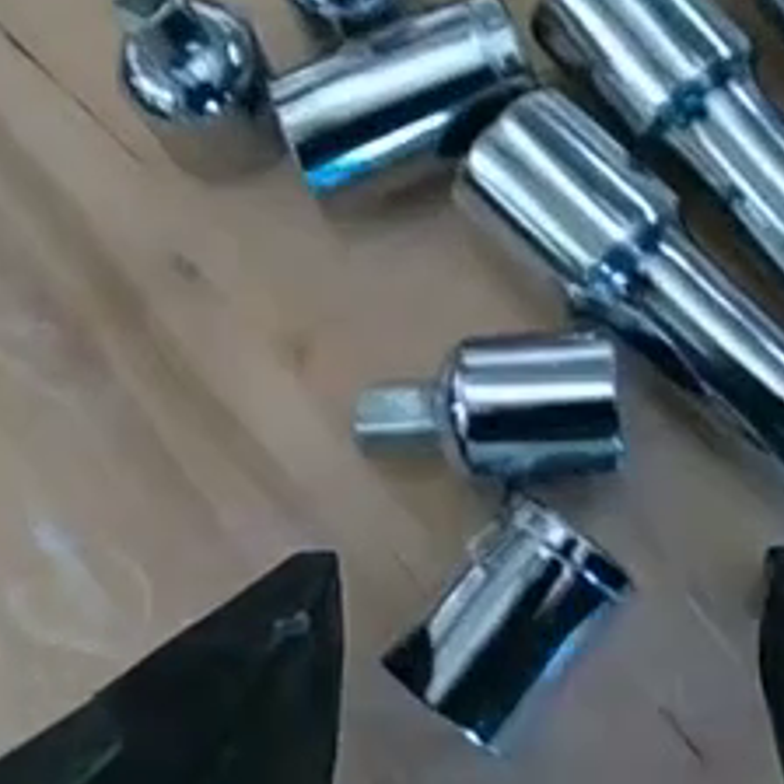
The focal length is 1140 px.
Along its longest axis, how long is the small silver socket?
2.1 cm
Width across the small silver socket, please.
1.3 cm
